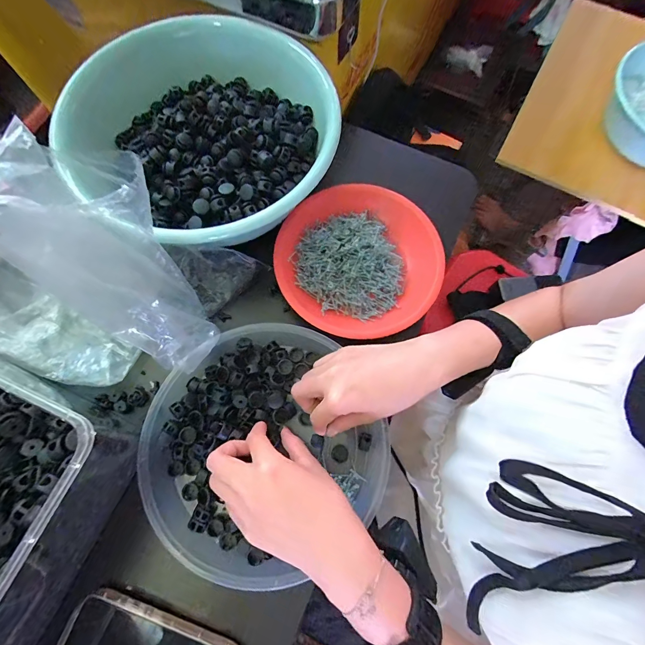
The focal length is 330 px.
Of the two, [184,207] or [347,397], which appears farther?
[184,207]

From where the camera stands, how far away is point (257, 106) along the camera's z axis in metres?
0.39

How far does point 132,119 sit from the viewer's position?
0.43m

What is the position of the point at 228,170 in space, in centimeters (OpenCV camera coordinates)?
(-10.1, -16.2, 35.2)

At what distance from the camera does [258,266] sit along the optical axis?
1.286 feet

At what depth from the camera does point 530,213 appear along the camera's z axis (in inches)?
51.35

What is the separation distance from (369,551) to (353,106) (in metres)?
0.85

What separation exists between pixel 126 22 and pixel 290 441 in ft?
3.31

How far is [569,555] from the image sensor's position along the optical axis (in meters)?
0.18

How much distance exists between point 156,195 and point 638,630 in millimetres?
481

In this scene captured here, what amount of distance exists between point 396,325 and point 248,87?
0.38 meters

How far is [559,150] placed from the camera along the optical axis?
1112 mm

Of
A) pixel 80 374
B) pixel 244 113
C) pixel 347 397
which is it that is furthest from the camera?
pixel 244 113

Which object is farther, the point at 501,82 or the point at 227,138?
the point at 501,82

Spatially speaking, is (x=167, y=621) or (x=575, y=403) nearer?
(x=575, y=403)

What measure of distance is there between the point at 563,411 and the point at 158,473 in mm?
346

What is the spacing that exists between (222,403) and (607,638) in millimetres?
300

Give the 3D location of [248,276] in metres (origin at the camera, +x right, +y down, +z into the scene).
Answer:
(-0.087, -0.054, 0.388)

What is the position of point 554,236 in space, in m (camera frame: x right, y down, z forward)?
(0.703, -0.262, 1.000)

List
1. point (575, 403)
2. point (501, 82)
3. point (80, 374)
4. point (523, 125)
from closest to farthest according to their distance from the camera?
point (575, 403) < point (80, 374) < point (523, 125) < point (501, 82)

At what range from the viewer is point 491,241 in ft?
4.21

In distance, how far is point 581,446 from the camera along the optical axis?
0.636 feet

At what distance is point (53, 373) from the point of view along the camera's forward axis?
35.2 centimetres
